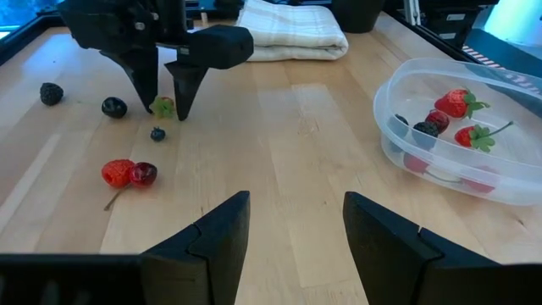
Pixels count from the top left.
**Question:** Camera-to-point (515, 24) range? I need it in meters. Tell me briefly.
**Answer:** In camera coordinates, point (515, 24) has a depth of 2.452 m.

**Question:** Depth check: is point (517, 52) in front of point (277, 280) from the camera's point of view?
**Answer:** No.

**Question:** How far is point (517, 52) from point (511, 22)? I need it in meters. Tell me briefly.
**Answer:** The segment joining point (517, 52) and point (511, 22) has a length of 0.364 m.

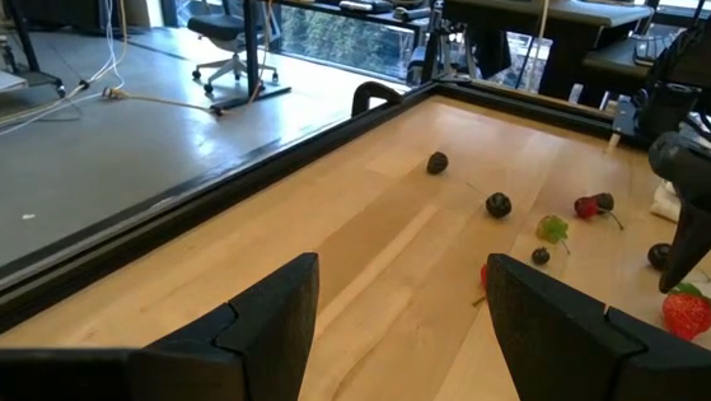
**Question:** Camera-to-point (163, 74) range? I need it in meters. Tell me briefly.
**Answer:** In camera coordinates, point (163, 74) has a depth of 3.246 m.

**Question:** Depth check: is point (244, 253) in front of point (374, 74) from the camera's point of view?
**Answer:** Yes.

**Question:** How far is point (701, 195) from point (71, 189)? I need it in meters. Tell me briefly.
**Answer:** The segment joining point (701, 195) and point (71, 189) has a length of 2.231 m.

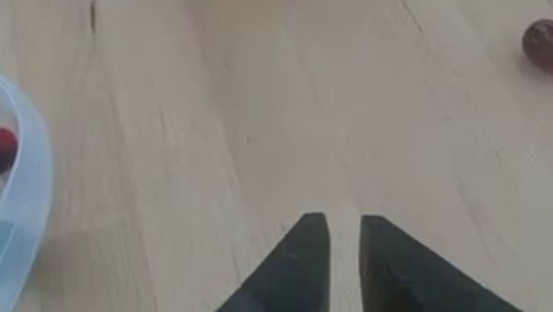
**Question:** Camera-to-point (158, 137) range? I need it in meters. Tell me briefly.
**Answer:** In camera coordinates, point (158, 137) has a depth of 0.280 m.

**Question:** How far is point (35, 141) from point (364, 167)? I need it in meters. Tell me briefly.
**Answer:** The segment joining point (35, 141) and point (364, 167) has a length of 0.150 m.

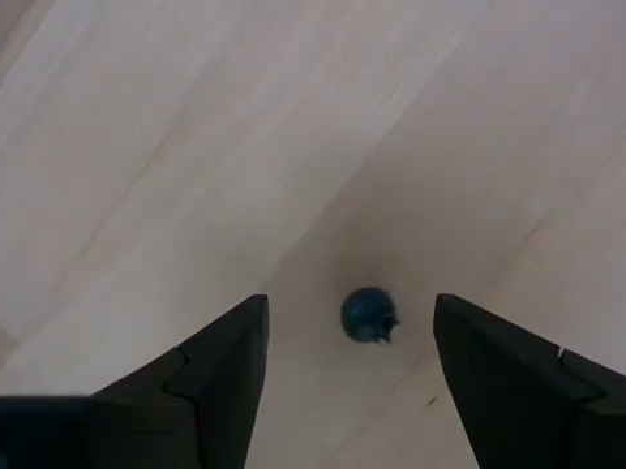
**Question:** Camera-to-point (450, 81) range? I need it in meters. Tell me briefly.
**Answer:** In camera coordinates, point (450, 81) has a depth of 0.111 m.

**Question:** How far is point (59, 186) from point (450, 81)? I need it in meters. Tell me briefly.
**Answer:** The segment joining point (59, 186) and point (450, 81) has a length of 0.110 m.

